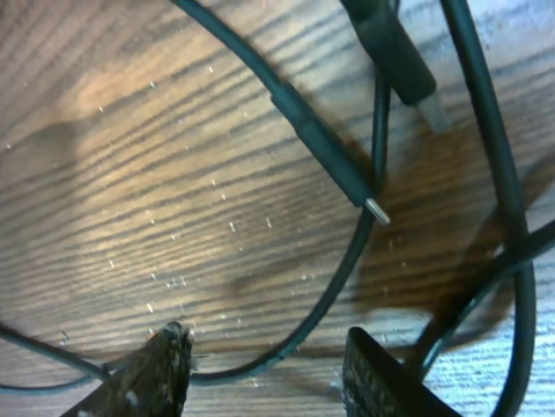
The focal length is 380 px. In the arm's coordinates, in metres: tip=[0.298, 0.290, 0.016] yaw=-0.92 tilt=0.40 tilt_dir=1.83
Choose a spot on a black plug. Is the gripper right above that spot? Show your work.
Black plug: at (386, 42)
Where the gripper would land: (300, 298)
Offset right in the picture ≈ 0.022 m
Offset up in the picture ≈ 0.071 m
Picture right, in the arm's axes = (cos(yaw), sin(yaw)) = (cos(-0.92), sin(-0.92)) = (0.606, -0.796)
Picture up, in the arm's axes = (-sin(yaw), cos(yaw)) = (0.796, 0.606)
Move = offset right * picture right + offset up * picture up = 0.022 * (0.606, -0.796) + 0.071 * (0.796, 0.606) = (0.070, 0.026) m
Target = tip + move = (0.298, 0.290) + (0.070, 0.026) = (0.368, 0.316) m
Length of the move = sqrt(0.070^2 + 0.026^2) = 0.075 m
Lined up (within 0.02 m)? 0.075 >= 0.02, so no
